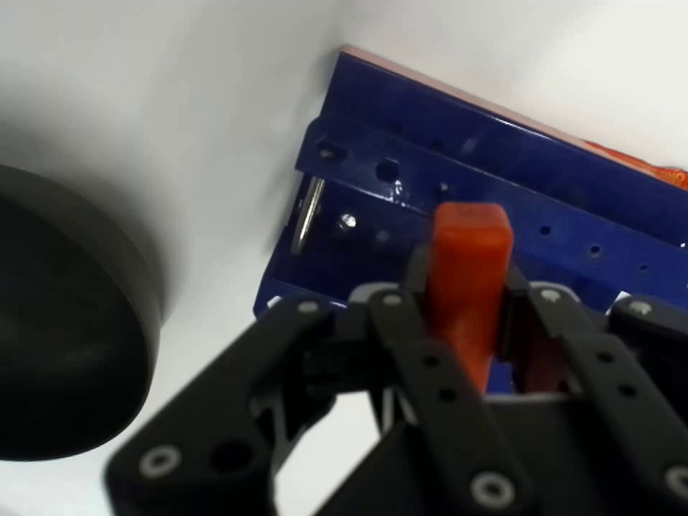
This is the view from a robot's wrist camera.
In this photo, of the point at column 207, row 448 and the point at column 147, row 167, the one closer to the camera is the point at column 207, row 448.
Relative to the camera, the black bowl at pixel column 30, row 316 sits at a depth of 36.9 cm.
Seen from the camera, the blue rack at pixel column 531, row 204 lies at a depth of 23.2 cm.
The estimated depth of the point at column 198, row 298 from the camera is 36.6 cm.
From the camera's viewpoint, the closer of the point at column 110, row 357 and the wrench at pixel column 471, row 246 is the wrench at pixel column 471, row 246.
